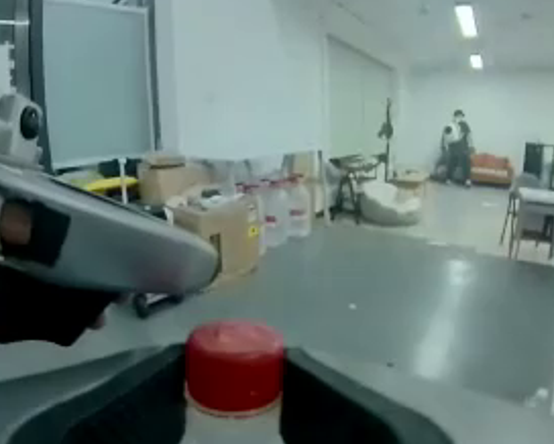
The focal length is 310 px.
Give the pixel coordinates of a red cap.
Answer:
[235, 369]

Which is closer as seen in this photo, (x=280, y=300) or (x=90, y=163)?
(x=280, y=300)

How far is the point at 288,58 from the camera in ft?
10.240

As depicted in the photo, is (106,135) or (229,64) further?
(229,64)

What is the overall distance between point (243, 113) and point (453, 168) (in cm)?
551.1

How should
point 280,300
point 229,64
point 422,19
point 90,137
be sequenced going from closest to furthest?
1. point 280,300
2. point 90,137
3. point 229,64
4. point 422,19

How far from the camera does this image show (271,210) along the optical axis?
2.428 metres

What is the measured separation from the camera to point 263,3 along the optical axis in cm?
265.1

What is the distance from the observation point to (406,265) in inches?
83.64

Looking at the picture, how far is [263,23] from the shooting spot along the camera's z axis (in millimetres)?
2704

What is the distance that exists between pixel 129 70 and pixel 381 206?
3.226m

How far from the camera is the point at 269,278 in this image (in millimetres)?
1943

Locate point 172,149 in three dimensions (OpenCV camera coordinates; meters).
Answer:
(-0.828, -0.572, 2.289)

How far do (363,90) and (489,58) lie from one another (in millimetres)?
2690

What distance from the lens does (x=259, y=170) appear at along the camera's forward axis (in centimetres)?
248.9

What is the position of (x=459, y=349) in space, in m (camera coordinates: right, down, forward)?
(0.817, 0.570, 1.246)

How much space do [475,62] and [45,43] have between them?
649.8 cm

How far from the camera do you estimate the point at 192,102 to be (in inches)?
88.44
